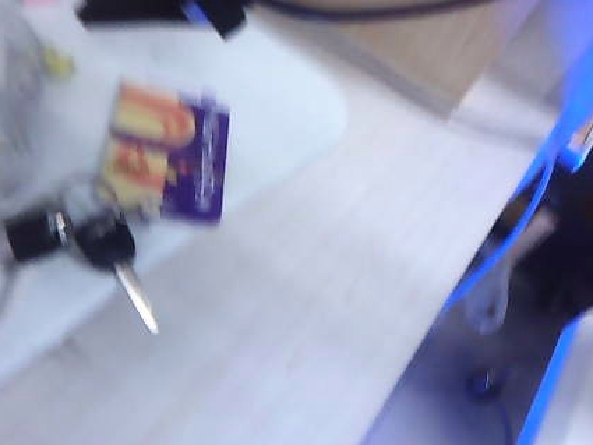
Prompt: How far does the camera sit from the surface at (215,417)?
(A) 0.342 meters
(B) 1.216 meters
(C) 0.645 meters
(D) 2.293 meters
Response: A

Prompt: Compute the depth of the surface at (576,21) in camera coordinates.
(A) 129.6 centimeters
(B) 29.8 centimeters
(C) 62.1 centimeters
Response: C

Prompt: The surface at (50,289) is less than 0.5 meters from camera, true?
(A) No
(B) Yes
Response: B

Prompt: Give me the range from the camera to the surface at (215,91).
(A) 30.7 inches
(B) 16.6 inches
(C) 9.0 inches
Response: B

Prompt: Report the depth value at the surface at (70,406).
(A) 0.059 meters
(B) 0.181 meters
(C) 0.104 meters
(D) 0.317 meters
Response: D

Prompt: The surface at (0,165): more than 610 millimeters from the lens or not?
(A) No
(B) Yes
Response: A

